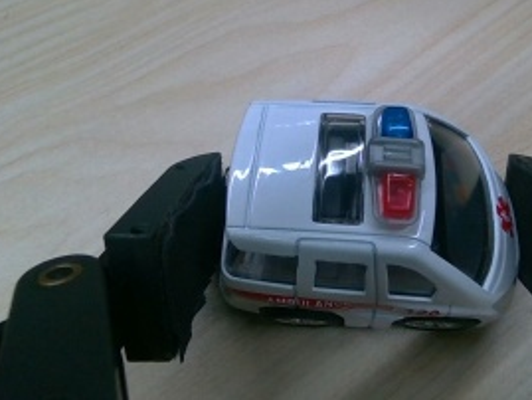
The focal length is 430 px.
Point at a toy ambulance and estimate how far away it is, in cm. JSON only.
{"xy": [368, 216], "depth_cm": 7.5}
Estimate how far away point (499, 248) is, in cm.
8.0
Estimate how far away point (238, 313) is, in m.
0.102
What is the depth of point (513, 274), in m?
0.081
